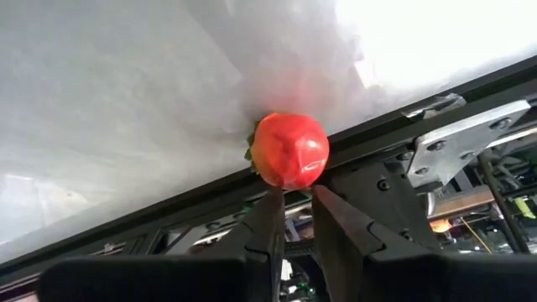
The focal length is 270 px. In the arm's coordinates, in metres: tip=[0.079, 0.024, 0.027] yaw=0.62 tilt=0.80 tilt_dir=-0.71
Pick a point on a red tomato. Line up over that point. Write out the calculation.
Red tomato: at (289, 151)
Spot straight below the gripper: (277, 121)
Offset right in the picture ≈ -0.001 m
Offset up in the picture ≈ 0.014 m (measured parallel to the ground, though from here the point appears below the landing spot)
Picture right, in the arm's axes = (cos(yaw), sin(yaw)) = (cos(0.62), sin(0.62)) = (0.814, 0.581)
Picture up, in the arm's axes = (-sin(yaw), cos(yaw)) = (-0.581, 0.814)
Move = offset right · picture right + offset up · picture up = -0.001 · (0.814, 0.581) + 0.014 · (-0.581, 0.814) = (-0.009, 0.011) m
Target = tip + move = (0.079, 0.024) + (-0.009, 0.011) = (0.070, 0.035) m
Length of the move = √((-0.009)² + 0.011²) = 0.014 m
Lined up to begin with (within 0.02 m)? 0.014 < 0.02, so yes
